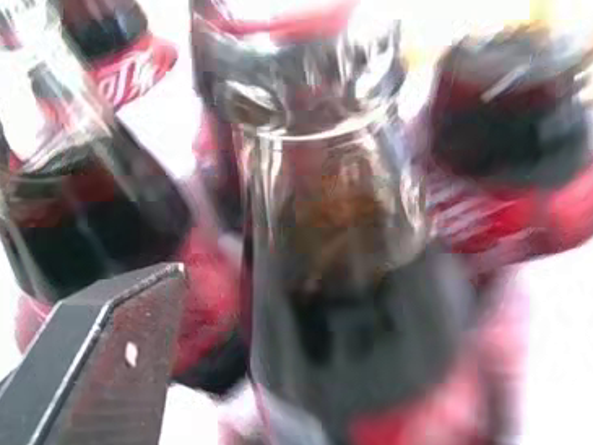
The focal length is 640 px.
How far does the surface at (291, 411) lie from the point of view of this shot? A rough figure will do. Answer: 122 mm.
Is the surface at (314, 418) nearer than 200 mm to the camera or not? (yes/no) Answer: Yes.
Compute the depth of the surface at (4, 210) in camera coordinates. A rough figure will do. Answer: 143 mm.
So how far is the surface at (291, 411) from the surface at (119, 340)? A rough figure will do. Answer: 55 mm.
From this vantage point, how far off is the surface at (119, 340)? A rough figure will do. Answer: 76 mm.
please estimate depth for the surface at (75, 341)
A rough figure will do. Answer: 71 mm.
The surface at (164, 351) — depth? A rough figure will do. Answer: 92 mm.
In this picture, how far from the camera is the surface at (411, 429)? A rough figure will do. Answer: 121 mm.
